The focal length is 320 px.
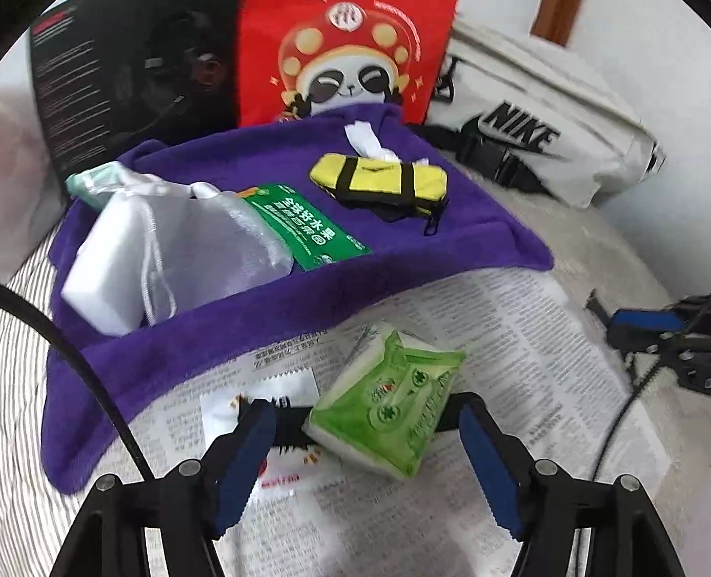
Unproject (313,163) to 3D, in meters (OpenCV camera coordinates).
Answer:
(-0.041, -0.124, 0.292)

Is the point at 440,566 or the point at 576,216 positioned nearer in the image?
the point at 440,566

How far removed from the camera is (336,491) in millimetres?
127

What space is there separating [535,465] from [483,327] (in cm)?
14.2

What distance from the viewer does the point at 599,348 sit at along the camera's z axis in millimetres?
199

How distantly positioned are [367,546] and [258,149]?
32.9 cm

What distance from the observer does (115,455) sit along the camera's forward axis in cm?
11.6

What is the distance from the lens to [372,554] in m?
0.11

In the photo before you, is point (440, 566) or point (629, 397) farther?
point (629, 397)

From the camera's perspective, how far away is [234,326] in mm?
152

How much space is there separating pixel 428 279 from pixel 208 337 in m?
0.15

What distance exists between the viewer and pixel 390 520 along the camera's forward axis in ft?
0.39

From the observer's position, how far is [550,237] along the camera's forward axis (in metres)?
0.29

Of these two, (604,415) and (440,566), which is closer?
(440,566)

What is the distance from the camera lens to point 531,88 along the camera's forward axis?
28.2 cm

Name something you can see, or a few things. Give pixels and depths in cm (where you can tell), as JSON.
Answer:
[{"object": "newspaper", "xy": [501, 336], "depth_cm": 19.7}, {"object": "purple towel", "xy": [281, 316], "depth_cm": 16.4}, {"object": "green tissue pack", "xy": [387, 407], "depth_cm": 12.7}, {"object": "red panda bag", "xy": [347, 44]}, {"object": "black box", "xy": [132, 74]}, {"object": "white sachet", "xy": [275, 392], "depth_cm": 15.5}]

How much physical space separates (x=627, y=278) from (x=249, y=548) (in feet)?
1.48

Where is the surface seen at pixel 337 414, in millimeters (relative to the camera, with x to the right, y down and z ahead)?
(-8, 52, 123)
